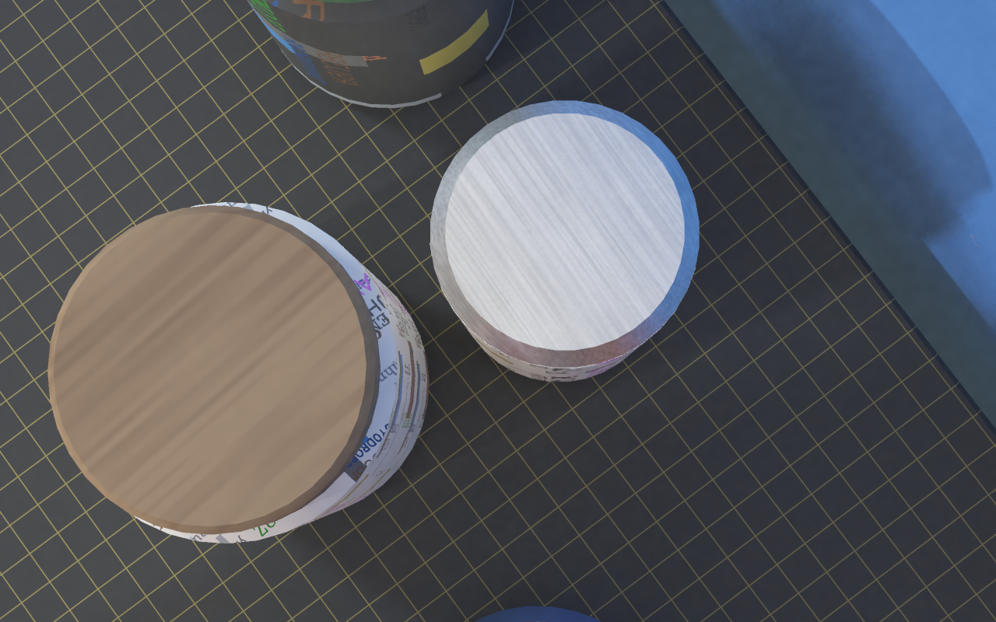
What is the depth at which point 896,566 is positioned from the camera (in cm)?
48.7

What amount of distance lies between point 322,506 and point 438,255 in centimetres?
6.7

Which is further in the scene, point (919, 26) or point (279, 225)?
point (919, 26)

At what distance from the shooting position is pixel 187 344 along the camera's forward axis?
1.186ft

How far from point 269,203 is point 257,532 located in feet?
0.506

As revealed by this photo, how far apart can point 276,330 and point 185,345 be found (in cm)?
2.2

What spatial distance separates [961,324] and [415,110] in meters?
0.200

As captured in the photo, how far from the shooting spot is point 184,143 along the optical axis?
0.503 meters

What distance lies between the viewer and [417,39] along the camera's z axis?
0.420m

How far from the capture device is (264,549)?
49.3 centimetres

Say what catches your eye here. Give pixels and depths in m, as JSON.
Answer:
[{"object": "jar", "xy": [234, 374], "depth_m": 0.361}]

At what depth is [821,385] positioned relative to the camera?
492 mm

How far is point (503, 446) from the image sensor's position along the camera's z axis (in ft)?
1.618

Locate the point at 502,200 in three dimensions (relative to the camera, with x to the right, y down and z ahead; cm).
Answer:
(0.1, -2.7, 37.6)

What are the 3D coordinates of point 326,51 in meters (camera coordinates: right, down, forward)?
(-0.047, -0.072, 0.427)

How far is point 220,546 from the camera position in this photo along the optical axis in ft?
1.618

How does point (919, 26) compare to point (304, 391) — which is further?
point (919, 26)

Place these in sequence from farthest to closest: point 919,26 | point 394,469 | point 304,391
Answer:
point 394,469
point 919,26
point 304,391
